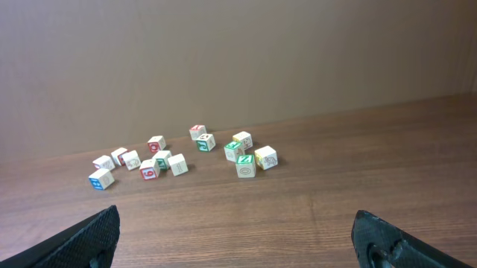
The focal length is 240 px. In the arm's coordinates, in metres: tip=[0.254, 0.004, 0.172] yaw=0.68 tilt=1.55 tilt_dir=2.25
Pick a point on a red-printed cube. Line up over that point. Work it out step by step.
Red-printed cube: at (149, 170)
Going straight down, the gripper lands: below the image
Offset right in the image ≈ -0.211 m
Offset up in the image ≈ 0.334 m
Image right, in the arm's axes = (cos(yaw), sin(yaw)) = (cos(0.68), sin(0.68)) = (0.778, 0.629)
Image up, in the arm's axes = (-sin(yaw), cos(yaw)) = (-0.629, 0.778)
Move = offset right × image right + offset up × image up = -0.211 × (0.778, 0.629) + 0.334 × (-0.629, 0.778) = (-0.374, 0.127) m
Goal = tip + move = (0.254, 0.004) + (-0.374, 0.127) = (-0.120, 0.131) m
Length of the move = √((-0.374)² + 0.127²) = 0.395 m
Lined up before moving (within 0.02 m)? 0.395 ≥ 0.02, so no
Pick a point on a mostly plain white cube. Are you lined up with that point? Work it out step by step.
Mostly plain white cube: at (177, 164)
Going straight down, the gripper lands: below the image
Offset right in the image ≈ -0.151 m
Offset up in the image ≈ 0.333 m
Image right, in the arm's axes = (cos(yaw), sin(yaw)) = (cos(0.68), sin(0.68)) = (0.778, 0.629)
Image up, in the arm's axes = (-sin(yaw), cos(yaw)) = (-0.629, 0.778)
Move = offset right × image right + offset up × image up = -0.151 × (0.778, 0.629) + 0.333 × (-0.629, 0.778) = (-0.327, 0.164) m
Goal = tip + move = (0.254, 0.004) + (-0.327, 0.164) = (-0.073, 0.168) m
Length of the move = √((-0.327)² + 0.164²) = 0.366 m
Lined up (within 0.02 m)? 0.366 ≥ 0.02, so no
